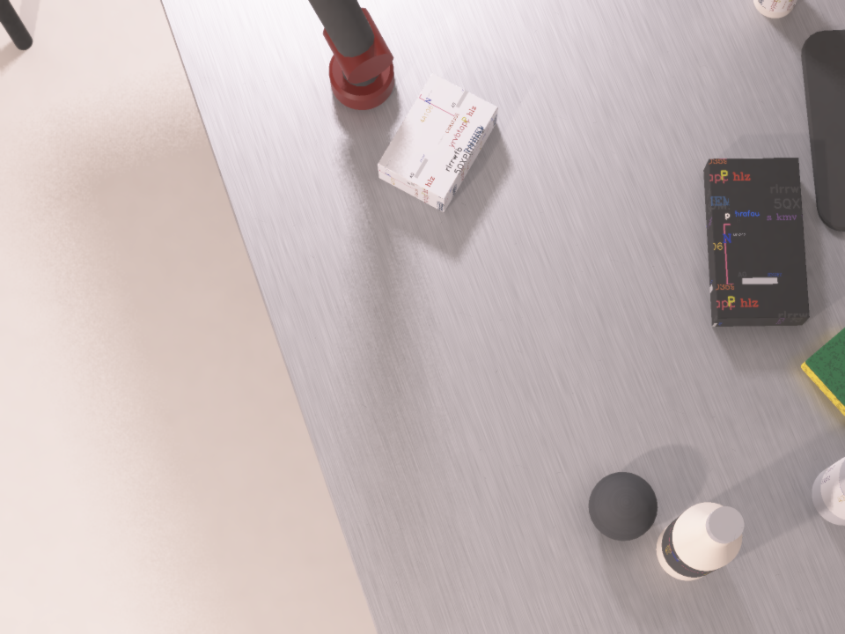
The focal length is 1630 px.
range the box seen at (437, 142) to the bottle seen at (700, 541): 1.6 feet
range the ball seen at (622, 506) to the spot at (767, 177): 1.2 feet
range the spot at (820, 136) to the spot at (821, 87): 0.2 feet
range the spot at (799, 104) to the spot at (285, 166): 1.8 feet
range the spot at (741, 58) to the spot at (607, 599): 1.9 feet
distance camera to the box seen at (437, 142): 5.5 feet
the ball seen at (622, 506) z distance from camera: 5.1 feet
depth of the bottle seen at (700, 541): 4.7 feet
